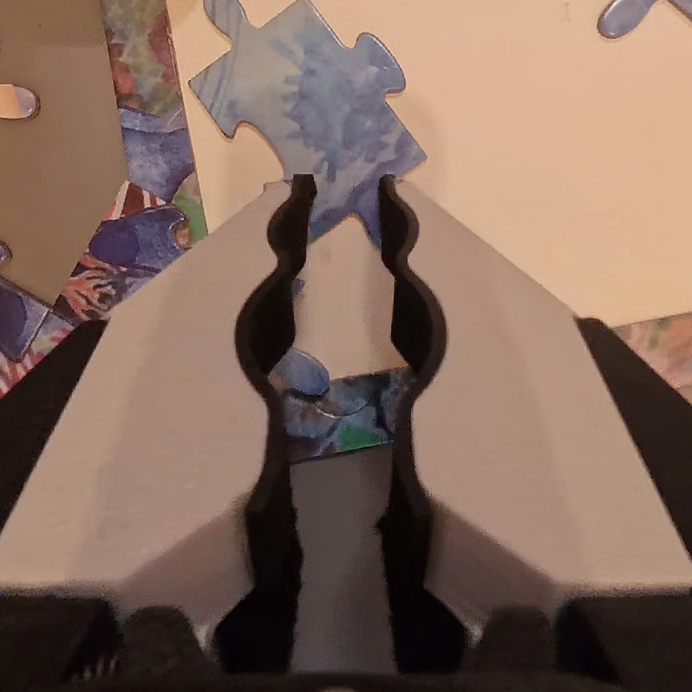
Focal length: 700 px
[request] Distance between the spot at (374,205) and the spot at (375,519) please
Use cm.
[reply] 6.8 centimeters
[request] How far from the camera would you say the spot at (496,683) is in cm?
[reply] 5.6 centimeters
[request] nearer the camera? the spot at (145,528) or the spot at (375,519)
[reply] The spot at (145,528)
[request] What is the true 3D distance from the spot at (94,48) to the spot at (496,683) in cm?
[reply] 15.4 centimeters
